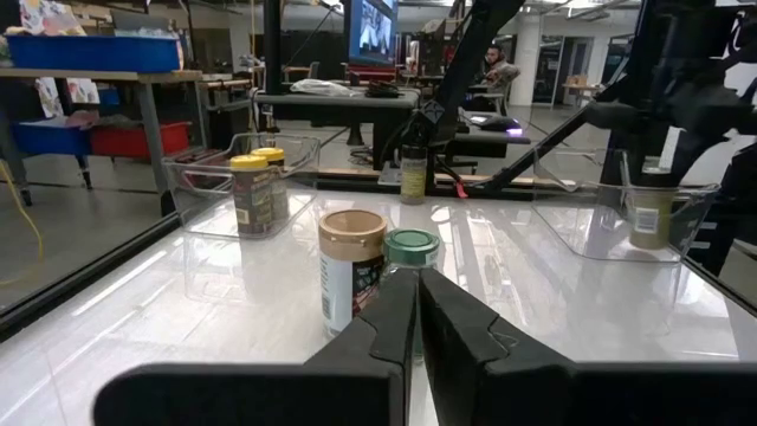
In the left-right direction, the tan-lidded jar at (350, 228) is displaced from the claw by 3.7 centimeters to the left.
Depth-wise, along the approach, the tan-lidded jar at (350, 228) lies in front of the fingers by 20.1 centimeters.
Straight-line range from the fingertips to the green-lidded jar at (411, 244): 18.1 centimeters.
